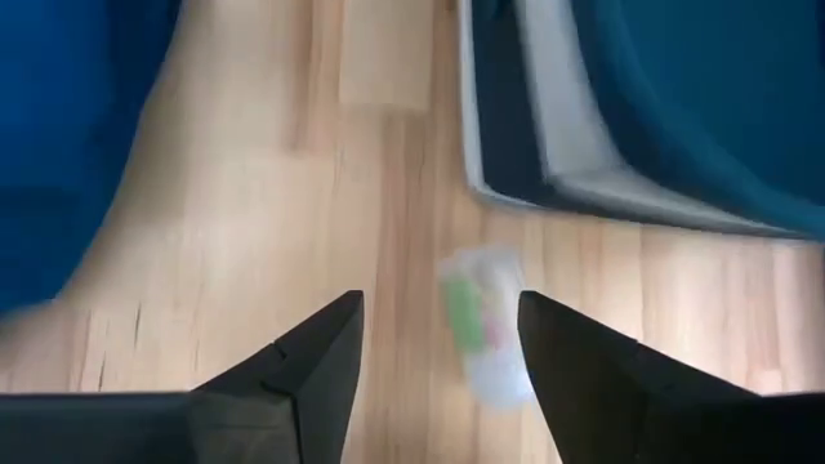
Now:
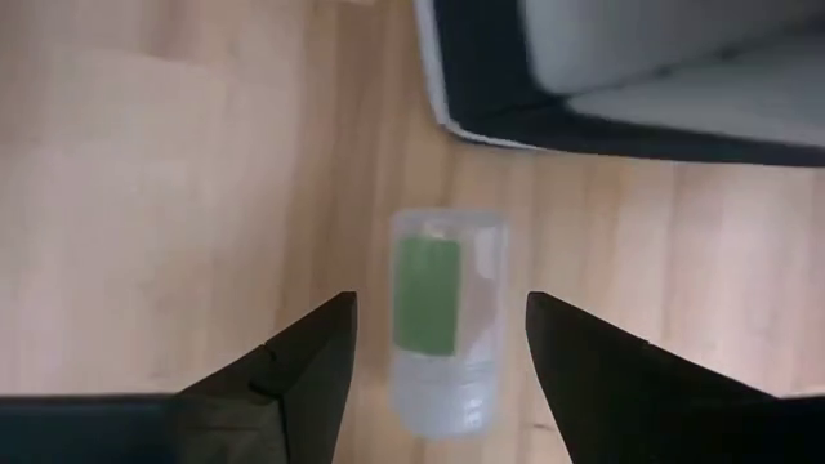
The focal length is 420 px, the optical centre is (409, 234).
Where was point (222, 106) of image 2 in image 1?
[330, 186]
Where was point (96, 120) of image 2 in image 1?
[246, 196]
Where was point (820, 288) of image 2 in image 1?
[753, 311]
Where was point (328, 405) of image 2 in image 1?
on the gripper
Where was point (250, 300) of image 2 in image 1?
hidden
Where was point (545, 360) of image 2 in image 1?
on the gripper
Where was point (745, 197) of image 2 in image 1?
[692, 245]
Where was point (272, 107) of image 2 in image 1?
[363, 186]
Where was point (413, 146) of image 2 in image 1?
[458, 211]
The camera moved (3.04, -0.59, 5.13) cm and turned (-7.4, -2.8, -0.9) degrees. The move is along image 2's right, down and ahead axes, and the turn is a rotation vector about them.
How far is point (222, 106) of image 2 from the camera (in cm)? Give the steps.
Match in image 1: (330, 186)
Lens distortion: small
With the camera's turn undone = (330, 186) rotated by (7.4, 2.8, 0.9) degrees = (351, 129)
Disparity in x = 351 - 222 = 129 px
Pixels from centre = 351 - 409 = -58 px
Depth = (focal length * move right - pixels from centre * move ahead) / disparity = (420 * 3.04 - (-58) * 5.13) / 129 = (1276.8 - (-297.54)) / 129 = 1574.34 / 129 = 12.2 cm
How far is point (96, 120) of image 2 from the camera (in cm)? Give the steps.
Match in image 1: (246, 196)
Lens distortion: small
With the camera's turn undone = (246, 196) rotated by (7.4, 2.8, 0.9) degrees = (267, 139)
Disparity in x = 267 - 96 = 171 px
Pixels from centre = 267 - 409 = -142 px
Depth = (focal length * move right - pixels from centre * move ahead) / disparity = (420 * 3.04 - (-142) * 5.13) / 171 = (1276.8 - (-728.46)) / 171 = 2005.26 / 171 = 11.7 cm
